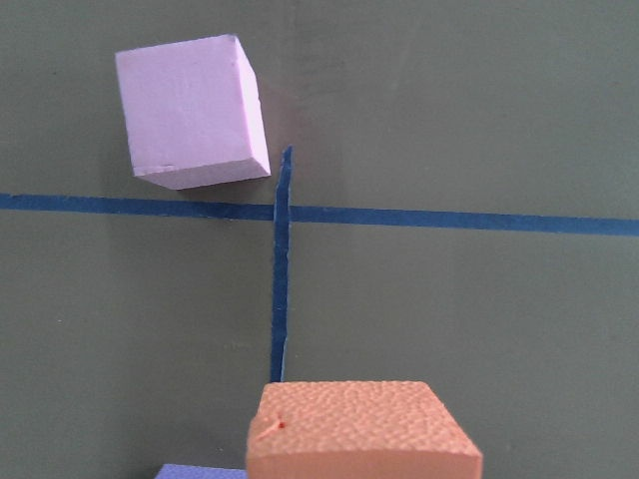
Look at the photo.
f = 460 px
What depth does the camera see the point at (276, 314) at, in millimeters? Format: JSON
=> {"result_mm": 279}
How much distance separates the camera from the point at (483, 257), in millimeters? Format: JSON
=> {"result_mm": 277}
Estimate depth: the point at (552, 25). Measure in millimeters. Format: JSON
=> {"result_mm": 278}
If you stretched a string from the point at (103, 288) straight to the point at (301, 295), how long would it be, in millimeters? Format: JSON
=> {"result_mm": 119}
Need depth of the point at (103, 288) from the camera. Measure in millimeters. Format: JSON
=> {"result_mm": 280}
